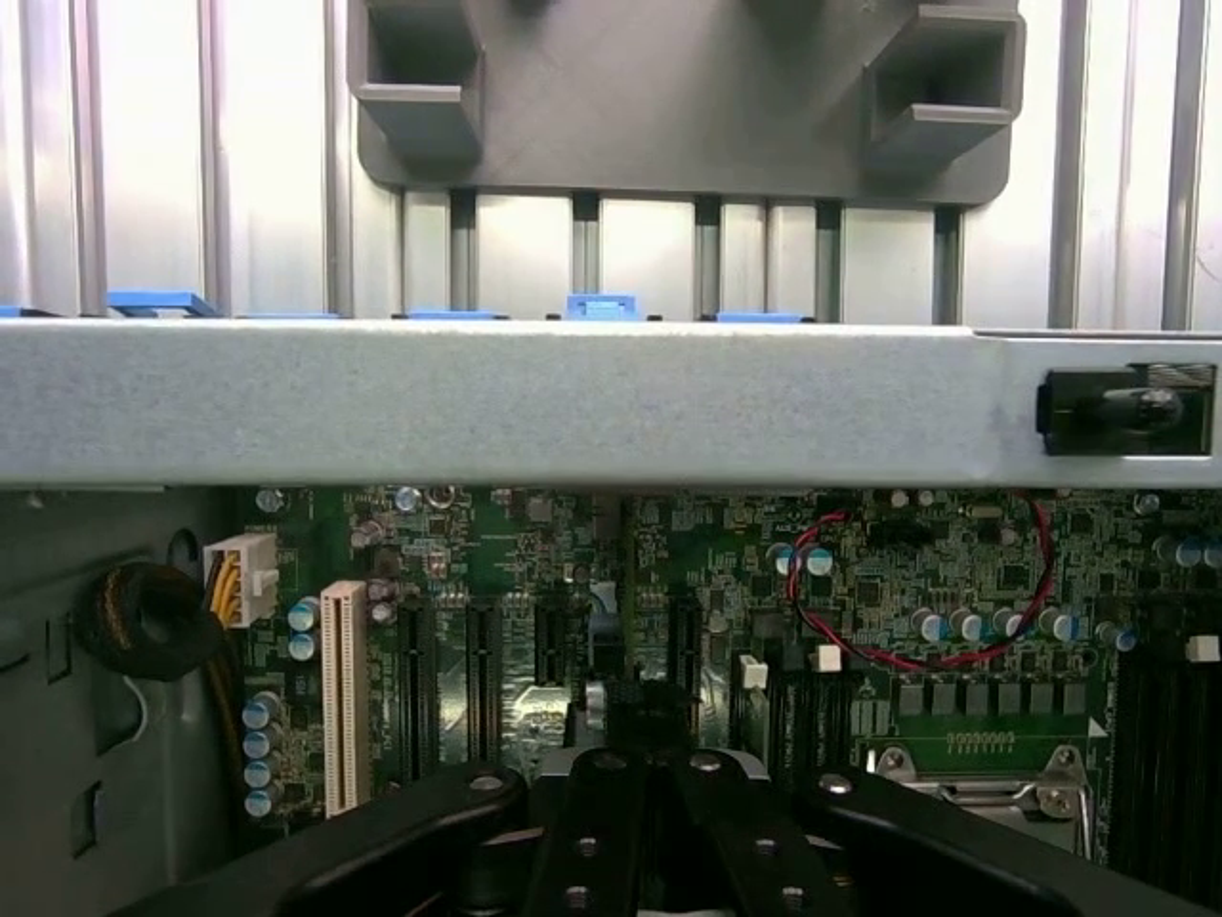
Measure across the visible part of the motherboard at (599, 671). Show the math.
True size: about 27.4 cm
Endpoints: (245, 668), (1122, 676)
Size in pixels = sqrt((1122 - 245)^2 + (676 - 668)^2) = 877 px
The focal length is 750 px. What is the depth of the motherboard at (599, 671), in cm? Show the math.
Depth = focal length * true size / size in pixels = 750 * 27.4 / 877 = 23.4 cm
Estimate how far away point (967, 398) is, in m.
0.078
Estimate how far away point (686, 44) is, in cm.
23.5
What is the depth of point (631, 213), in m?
0.243
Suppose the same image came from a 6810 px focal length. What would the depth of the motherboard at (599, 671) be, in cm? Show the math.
Depth = focal length * true size / size in pixels = 6810 * 27.4 / 877 = 212.8 cm
